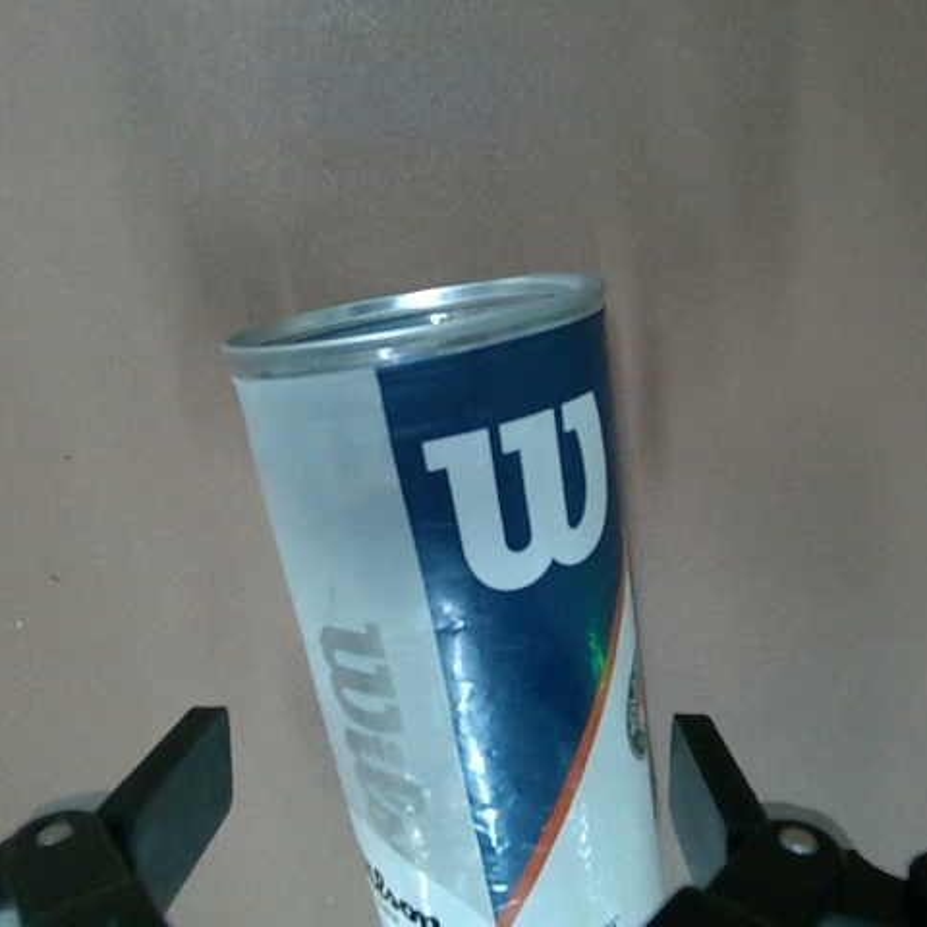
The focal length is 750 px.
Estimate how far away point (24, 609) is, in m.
0.21
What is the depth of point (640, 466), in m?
0.20
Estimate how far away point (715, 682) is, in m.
0.22
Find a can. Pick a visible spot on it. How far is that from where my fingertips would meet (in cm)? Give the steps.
Where the fingertips would meet: at (451, 754), depth: about 16.4 cm
Can: at (429, 429), depth: about 11.9 cm
Ahead = object depth - fingertip depth = 11.9 - 16.4 = -4.5 cm
Right of the fingertips: about -0.1 cm
Down from the fingertips: about -6.9 cm
Straight-line distance = sqrt(ahead^2 + right^2 + down^2) = sqrt((-4.5)^2 + (-0.1)^2 + (-6.9)^2) = 8.2 cm
